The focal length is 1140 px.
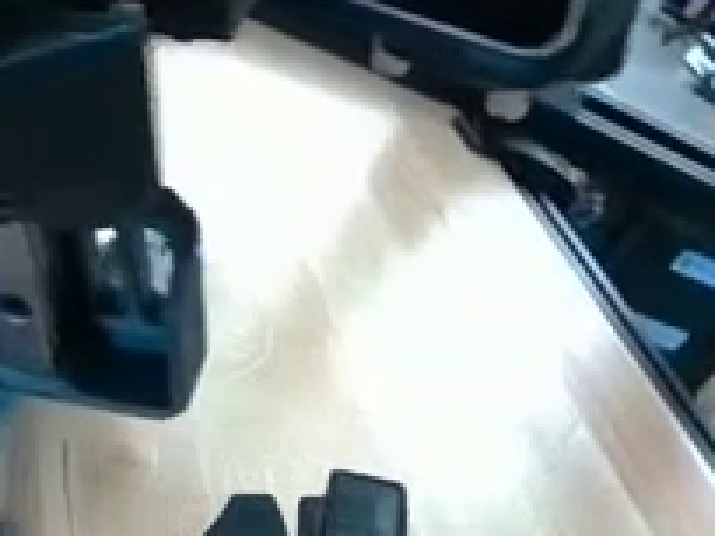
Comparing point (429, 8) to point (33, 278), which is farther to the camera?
point (33, 278)

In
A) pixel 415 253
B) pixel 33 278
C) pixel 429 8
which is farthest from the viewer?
pixel 415 253

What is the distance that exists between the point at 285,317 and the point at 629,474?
11.3 centimetres

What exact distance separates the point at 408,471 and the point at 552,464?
0.197 feet

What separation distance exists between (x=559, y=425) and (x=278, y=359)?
3.89 inches

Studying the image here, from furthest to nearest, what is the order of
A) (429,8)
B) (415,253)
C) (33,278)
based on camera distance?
(415,253) → (33,278) → (429,8)

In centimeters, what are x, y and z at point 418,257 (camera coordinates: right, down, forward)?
(1.9, -0.3, 38.5)

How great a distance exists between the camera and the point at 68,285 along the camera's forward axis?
16.3cm

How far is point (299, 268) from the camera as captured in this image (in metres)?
0.331

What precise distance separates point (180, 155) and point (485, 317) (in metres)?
0.110

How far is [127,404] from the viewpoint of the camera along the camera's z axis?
0.169 metres

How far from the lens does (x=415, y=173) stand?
45.1cm

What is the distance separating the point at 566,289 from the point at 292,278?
14.4 centimetres

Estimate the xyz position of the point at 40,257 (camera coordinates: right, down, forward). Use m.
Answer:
(-0.044, -0.001, 0.154)

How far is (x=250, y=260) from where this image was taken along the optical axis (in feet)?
1.041

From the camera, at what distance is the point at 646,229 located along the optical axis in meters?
0.621

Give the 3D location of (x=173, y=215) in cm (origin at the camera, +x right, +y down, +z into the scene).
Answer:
(-2.5, -0.7, 15.3)

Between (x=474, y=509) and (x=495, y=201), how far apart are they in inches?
8.44

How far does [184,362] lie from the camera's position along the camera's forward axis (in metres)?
0.168

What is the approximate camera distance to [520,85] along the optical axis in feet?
0.442

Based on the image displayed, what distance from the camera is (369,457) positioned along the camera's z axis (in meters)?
0.272

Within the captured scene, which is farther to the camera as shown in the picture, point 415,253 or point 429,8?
point 415,253
